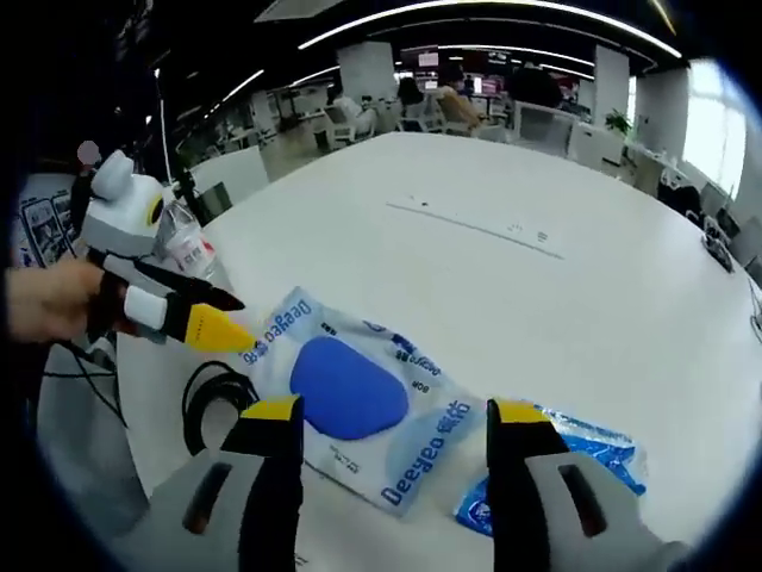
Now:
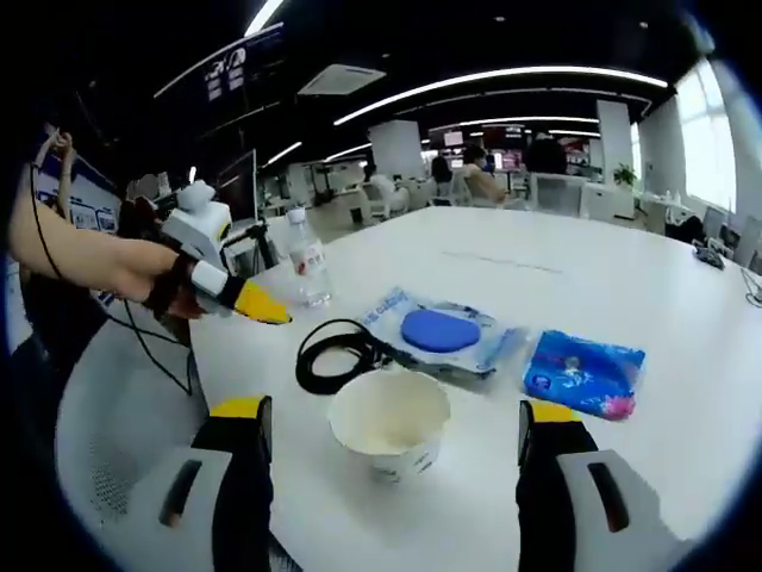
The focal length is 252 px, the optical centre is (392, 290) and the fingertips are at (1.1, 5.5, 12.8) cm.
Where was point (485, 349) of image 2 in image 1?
[410, 443]
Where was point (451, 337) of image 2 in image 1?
[359, 408]
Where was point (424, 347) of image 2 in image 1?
[315, 423]
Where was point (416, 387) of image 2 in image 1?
out of view
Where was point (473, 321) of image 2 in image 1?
[399, 372]
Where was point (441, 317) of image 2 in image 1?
[350, 357]
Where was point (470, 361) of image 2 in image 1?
[382, 470]
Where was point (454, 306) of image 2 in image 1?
[377, 332]
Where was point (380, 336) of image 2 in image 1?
[263, 392]
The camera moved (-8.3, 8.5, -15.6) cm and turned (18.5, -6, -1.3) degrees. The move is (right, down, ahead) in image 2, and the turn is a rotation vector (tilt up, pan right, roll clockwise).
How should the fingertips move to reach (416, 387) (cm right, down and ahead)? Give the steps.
Match in image 1: out of view, so can't triangulate
Depth ≈ 15.6 cm
Right of the camera ≈ 1.5 cm
Down from the camera ≈ 6.4 cm
From the fingertips = (right, down, depth) - fingertips = (1.5, 6.4, 15.6) - (1.1, 5.5, 12.8) = (0.4, 0.9, 2.8) cm
Is that point where the fingertips would close? no
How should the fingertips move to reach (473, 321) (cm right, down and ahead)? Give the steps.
Match in image 1: (399, 372)
Lens distortion: small
Corrected for the turn = (399, 372) rotated by (-18.5, 6, 1.3) degrees = (426, 479)
Shift in y = 479 - 321 = 158 px
Pixels from centre = 479 - 290 = 189 px
Depth = (focal length · move down - pixels from centre · move ahead) / shift = (252 · 8.5 - 189 · (-15.6)) / 158 = (2142 - (-2948.4)) / 158 = 5090.4 / 158 = 32.2 cm
Right of the camera ≈ 10.7 cm
Down from the camera ≈ 4.1 cm
From the fingertips = (right, down, depth) - fingertips = (10.7, 4.1, 32.2) - (1.1, 5.5, 12.8) = (9.6, -1.4, 19.4) cm
Is that point where the fingertips would close? no
